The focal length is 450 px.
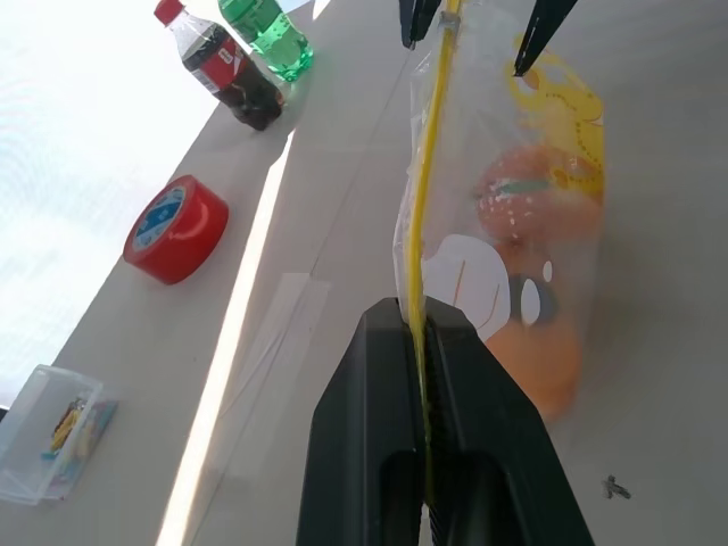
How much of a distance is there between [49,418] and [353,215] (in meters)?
0.349

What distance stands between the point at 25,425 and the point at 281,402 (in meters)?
0.300

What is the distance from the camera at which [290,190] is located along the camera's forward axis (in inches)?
16.76

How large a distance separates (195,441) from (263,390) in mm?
66

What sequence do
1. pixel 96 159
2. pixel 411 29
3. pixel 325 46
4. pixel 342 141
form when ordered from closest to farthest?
pixel 411 29 → pixel 342 141 → pixel 325 46 → pixel 96 159

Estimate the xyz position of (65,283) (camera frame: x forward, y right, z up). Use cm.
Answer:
(71.8, -47.5, -1.3)

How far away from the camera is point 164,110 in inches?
32.35

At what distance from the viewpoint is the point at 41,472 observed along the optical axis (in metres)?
0.373

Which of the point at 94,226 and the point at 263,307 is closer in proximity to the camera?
the point at 263,307

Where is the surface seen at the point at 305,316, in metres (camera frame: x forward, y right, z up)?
(0.311, -0.039, -0.028)

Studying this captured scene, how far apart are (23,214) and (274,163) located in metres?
0.464

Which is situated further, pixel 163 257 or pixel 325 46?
pixel 325 46

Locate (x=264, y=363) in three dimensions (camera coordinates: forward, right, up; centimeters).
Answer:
(31.1, -6.7, -6.0)

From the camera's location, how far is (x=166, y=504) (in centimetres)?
29.5

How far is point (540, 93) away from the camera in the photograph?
17.8 centimetres

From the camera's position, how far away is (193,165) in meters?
0.626

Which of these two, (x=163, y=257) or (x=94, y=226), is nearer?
(x=163, y=257)

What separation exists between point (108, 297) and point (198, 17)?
34.2 centimetres

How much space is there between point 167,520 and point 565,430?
252 mm

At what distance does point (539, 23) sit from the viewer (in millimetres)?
139

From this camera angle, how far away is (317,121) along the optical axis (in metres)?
0.472

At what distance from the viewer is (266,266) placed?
1.238 ft

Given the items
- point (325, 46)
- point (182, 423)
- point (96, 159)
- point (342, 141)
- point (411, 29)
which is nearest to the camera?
point (411, 29)
